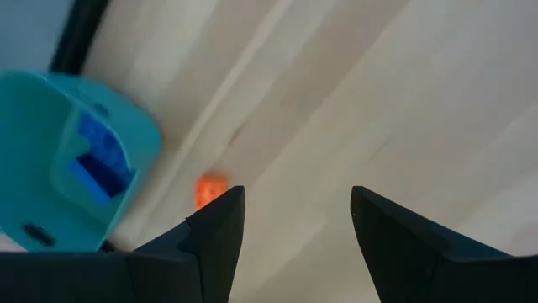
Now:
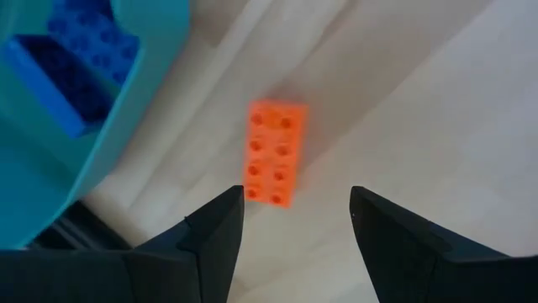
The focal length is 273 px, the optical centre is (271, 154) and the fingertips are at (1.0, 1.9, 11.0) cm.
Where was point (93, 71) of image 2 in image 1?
[113, 170]
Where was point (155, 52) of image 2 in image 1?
[145, 160]
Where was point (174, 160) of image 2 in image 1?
[159, 211]
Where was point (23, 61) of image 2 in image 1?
[77, 167]
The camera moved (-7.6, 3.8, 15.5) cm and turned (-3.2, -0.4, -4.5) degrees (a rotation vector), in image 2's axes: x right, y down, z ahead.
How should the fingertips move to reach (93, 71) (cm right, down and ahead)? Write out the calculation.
Same point in image 1: (113, 170)
Lens distortion: small
Without the rotation = (113, 170) rotated by (3.2, 0.4, 4.5) degrees = (115, 142)
Shift in y = 142 − 71 = 71 px
Pixels from centre = 142 − 154 = -12 px
Depth = (focal length × move down − pixels from centre × move ahead) / shift = (273 × 3.8 − (-12) × 15.5) / 71 = (1037.4 − (-186)) / 71 = 1223.4 / 71 = 17.2 cm
Right of the camera = (x − centre x) × depth / focal length = (93 − 271) × 17.2 / 273 = -11.2 cm
Down from the camera = (y − centre y) × depth / focal length = (71 − 154) × 17.2 / 273 = -5.2 cm
From the fingertips = (right, down, depth) − fingertips = (-11.2, -5.2, 17.2) − (1.0, 1.9, 11.0) = (-12.2, -7.1, 6.2) cm
If I closed now, would that point be between the fingertips? no
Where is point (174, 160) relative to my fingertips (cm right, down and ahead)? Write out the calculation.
Same point in image 1: (159, 211)
Lens distortion: small
Without the rotation = (159, 211) rotated by (3.2, 0.4, 4.5) degrees = (159, 186)
Shift in y = 186 − 160 = 26 px
Pixels from centre = 186 − 154 = 32 px
Depth = (focal length × move down − pixels from centre × move ahead) / shift = (273 × 3.8 − 32 × 15.5) / 26 = (1037.4 − 496) / 26 = 541.4 / 26 = 20.8 cm
Right of the camera = (x − centre x) × depth / focal length = (174 − 271) × 20.8 / 273 = -7.4 cm
Down from the camera = (y − centre y) × depth / focal length = (160 − 154) × 20.8 / 273 = 0.5 cm
From the fingertips = (right, down, depth) − fingertips = (-7.4, 0.5, 20.8) − (1.0, 1.9, 11.0) = (-8.4, -1.4, 9.8) cm
If I closed now, would that point be between the fingertips? no
